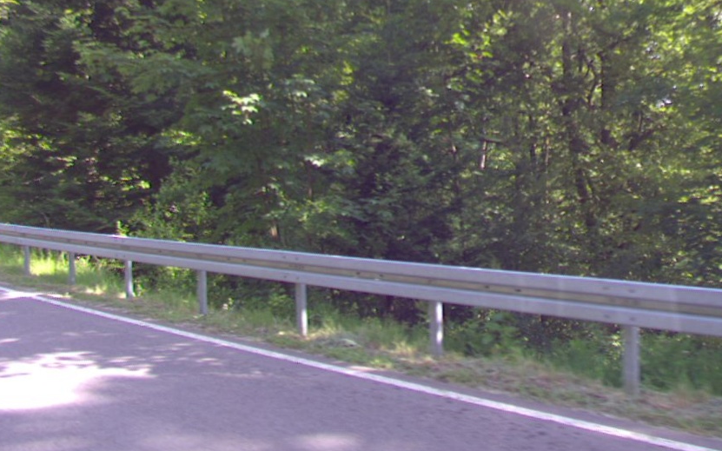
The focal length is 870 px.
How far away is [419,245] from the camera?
1562 centimetres

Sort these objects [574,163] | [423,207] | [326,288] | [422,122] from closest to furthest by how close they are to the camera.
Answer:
[326,288] < [423,207] < [422,122] < [574,163]

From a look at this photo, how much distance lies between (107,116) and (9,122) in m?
9.47

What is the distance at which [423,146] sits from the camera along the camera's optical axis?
14.6 meters

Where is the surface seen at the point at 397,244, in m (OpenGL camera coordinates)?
(0.60, -0.29, -13.81)

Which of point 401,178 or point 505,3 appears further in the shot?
point 505,3

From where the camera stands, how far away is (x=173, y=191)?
22282 millimetres

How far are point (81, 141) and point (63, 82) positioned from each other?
2.08m

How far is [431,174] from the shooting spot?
15.2 meters

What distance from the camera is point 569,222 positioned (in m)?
18.8

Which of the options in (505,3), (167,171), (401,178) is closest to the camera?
(401,178)

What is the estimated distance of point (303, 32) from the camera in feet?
43.7

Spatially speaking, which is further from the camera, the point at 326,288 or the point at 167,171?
the point at 167,171

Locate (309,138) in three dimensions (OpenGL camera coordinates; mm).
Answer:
(-790, 1372, -14104)

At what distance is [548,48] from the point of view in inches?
733

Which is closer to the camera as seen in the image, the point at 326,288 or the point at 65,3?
the point at 326,288

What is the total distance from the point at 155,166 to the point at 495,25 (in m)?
12.9

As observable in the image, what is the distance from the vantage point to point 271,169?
12.9 metres

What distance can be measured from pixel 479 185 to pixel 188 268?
7.21m

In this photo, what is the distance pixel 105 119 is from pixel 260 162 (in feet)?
38.2

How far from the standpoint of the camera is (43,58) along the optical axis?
79.1 ft

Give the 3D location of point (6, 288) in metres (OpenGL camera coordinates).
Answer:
(-5.19, -0.88, -13.82)

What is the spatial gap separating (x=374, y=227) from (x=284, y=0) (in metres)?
3.54
